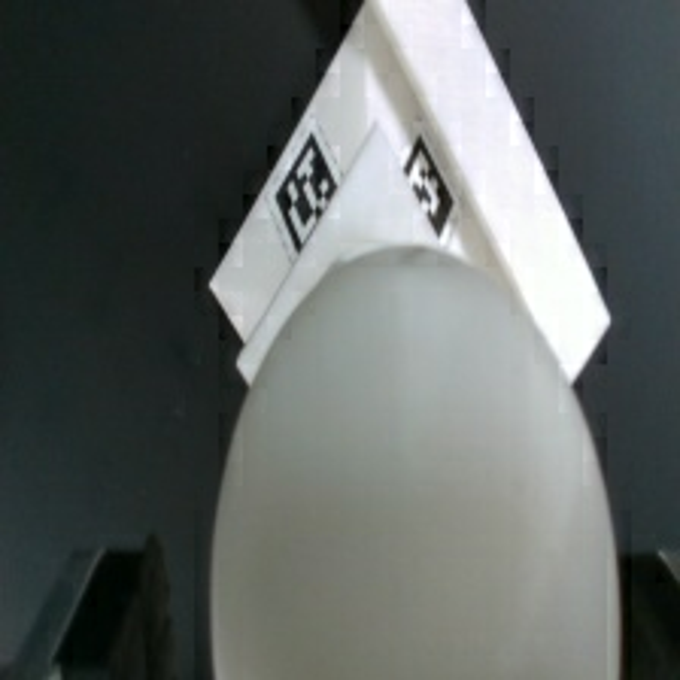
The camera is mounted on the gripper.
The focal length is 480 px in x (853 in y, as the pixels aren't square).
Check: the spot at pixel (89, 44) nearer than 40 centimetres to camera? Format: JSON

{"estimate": true}

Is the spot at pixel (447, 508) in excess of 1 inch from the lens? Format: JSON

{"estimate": true}

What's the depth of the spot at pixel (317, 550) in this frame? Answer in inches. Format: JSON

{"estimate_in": 2.6}

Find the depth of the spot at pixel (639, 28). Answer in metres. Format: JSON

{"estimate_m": 0.185}

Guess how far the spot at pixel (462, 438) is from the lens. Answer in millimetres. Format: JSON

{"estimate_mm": 65}

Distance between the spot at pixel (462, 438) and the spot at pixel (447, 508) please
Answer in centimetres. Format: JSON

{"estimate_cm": 0.6}

